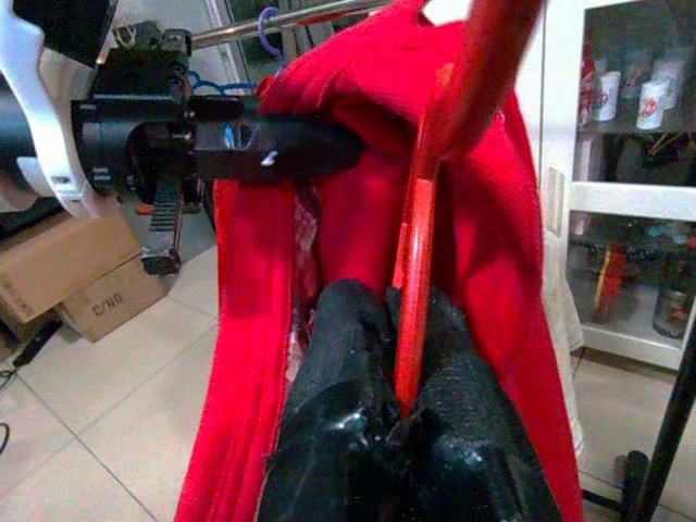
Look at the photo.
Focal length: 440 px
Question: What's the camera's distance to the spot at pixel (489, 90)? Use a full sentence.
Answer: The distance between the lens and the spot at pixel (489, 90) is 5.5 centimetres.

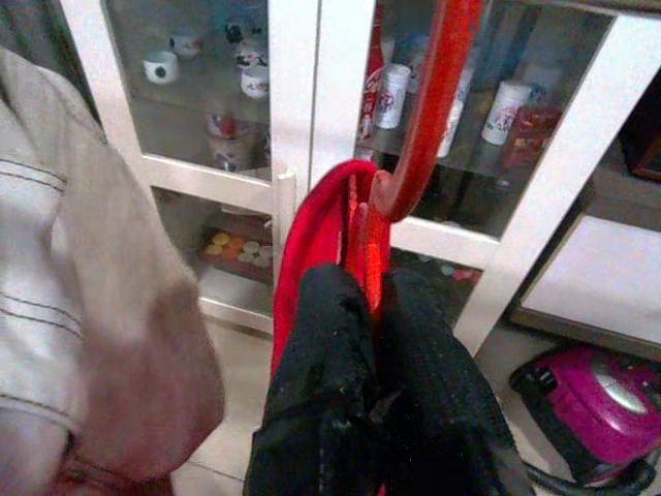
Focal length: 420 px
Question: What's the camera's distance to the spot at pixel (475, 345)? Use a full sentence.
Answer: The distance between the lens and the spot at pixel (475, 345) is 74.1 centimetres.

